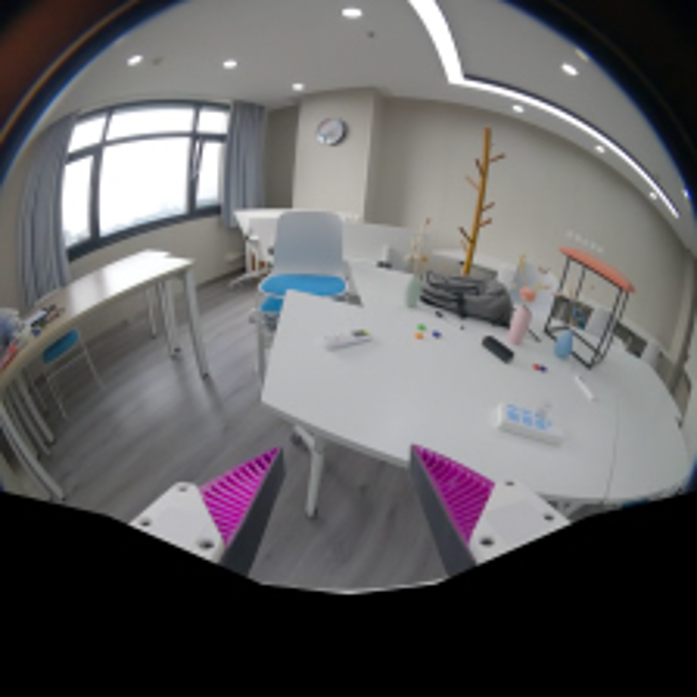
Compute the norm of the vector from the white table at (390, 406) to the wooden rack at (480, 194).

About 1.48 m, straight-line.

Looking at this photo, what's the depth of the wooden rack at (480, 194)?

The camera is 1.34 m from the wooden rack at (480, 194).

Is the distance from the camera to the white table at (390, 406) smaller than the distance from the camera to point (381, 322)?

yes

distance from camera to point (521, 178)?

Approximately 2.12 m.

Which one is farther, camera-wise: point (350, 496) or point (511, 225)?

Point (511, 225), I'd say.

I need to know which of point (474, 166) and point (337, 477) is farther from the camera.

Point (474, 166) is deeper.

